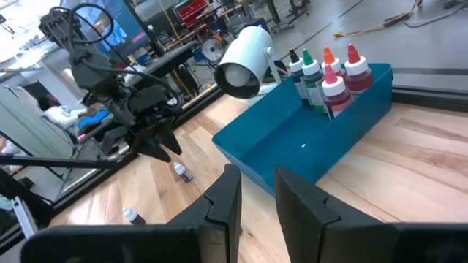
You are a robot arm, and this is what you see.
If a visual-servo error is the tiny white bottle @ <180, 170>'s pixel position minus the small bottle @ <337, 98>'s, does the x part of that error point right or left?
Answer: Left
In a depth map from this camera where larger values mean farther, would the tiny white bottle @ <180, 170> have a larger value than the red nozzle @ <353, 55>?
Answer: Yes
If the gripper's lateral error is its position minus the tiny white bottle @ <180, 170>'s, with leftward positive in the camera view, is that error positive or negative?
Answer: Negative
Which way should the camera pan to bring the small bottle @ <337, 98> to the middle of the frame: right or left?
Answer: Right
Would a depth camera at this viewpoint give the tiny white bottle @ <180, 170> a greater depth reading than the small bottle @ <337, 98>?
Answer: Yes
